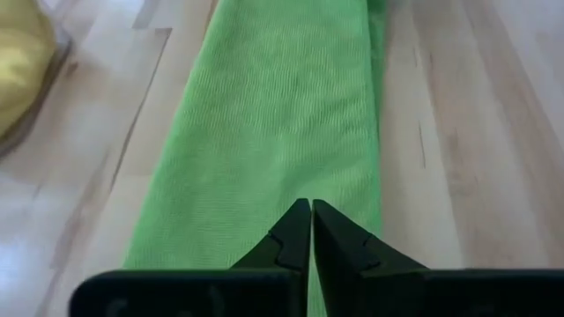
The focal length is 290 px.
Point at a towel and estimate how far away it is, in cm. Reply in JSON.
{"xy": [270, 144], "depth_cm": 19.2}
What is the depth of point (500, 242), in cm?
15.7
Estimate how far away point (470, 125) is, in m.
0.194
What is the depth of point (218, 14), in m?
0.253
